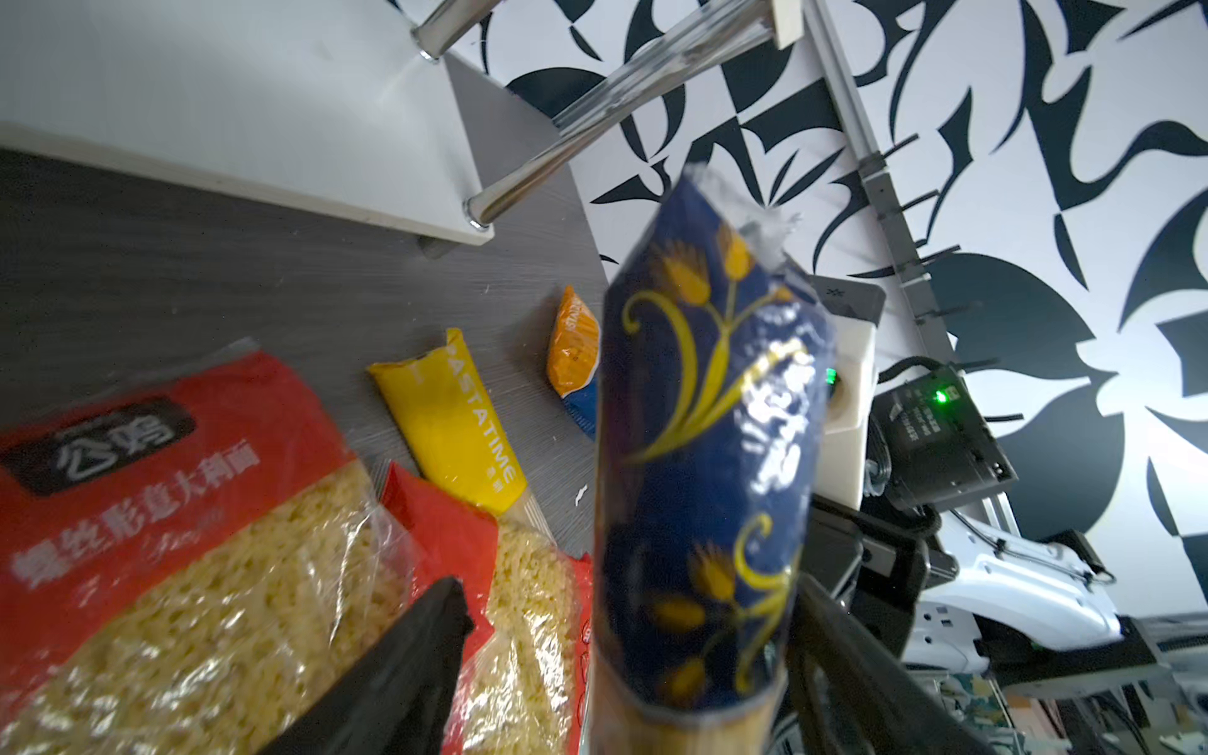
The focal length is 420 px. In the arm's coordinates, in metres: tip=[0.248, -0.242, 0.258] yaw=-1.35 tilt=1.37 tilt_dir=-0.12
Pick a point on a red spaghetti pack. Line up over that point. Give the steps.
Red spaghetti pack: pixel (522, 682)
Where the gripper would land: (217, 671)
Error right in the picture ≈ 0.187 m
Error up in the picture ≈ 0.011 m, ignoring height (the point only appears below the landing spot because of the viewpoint)
Picture right, in the arm's axes = (cos(yaw), sin(yaw)) = (cos(-1.35), sin(-1.35)) = (0.219, -0.976)
Picture up, in the arm's axes = (-sin(yaw), cos(yaw)) = (0.976, 0.219)
Move = error right × picture right + error up × picture up = 0.187 × (0.219, -0.976) + 0.011 × (0.976, 0.219) = (0.052, -0.180) m
Target = tip + move = (0.248, -0.242) + (0.052, -0.180) = (0.300, -0.422) m
Distance to move = √(0.052² + (-0.180)²) = 0.187 m
Lined up already (within 0.02 m)? 0.187 ≥ 0.02, so no
